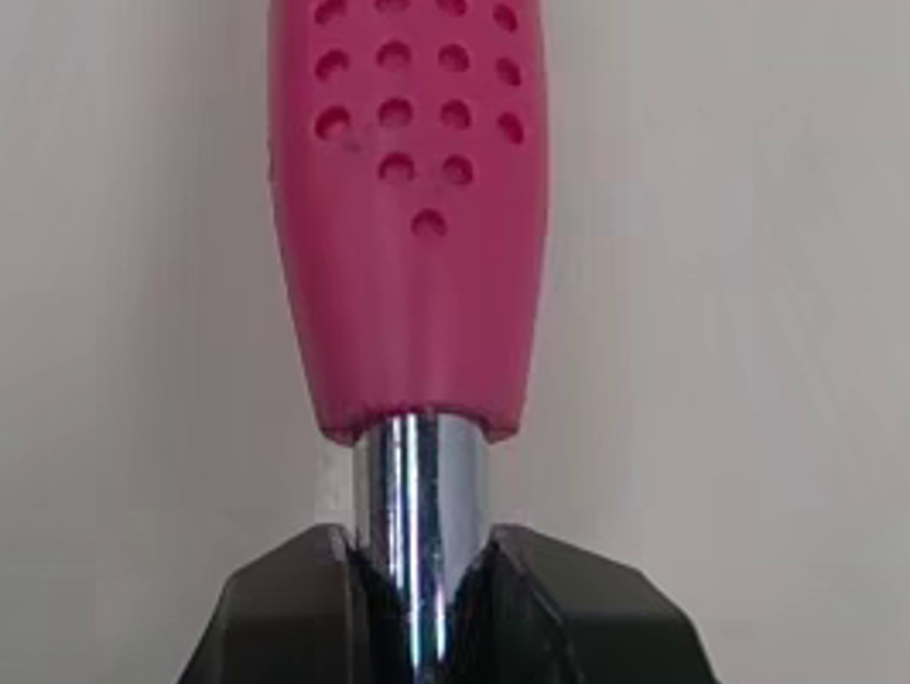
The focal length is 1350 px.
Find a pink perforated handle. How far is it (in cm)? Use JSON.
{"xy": [408, 148], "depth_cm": 9.6}
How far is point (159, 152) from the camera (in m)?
0.149
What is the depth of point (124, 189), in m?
0.148
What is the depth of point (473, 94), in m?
0.099
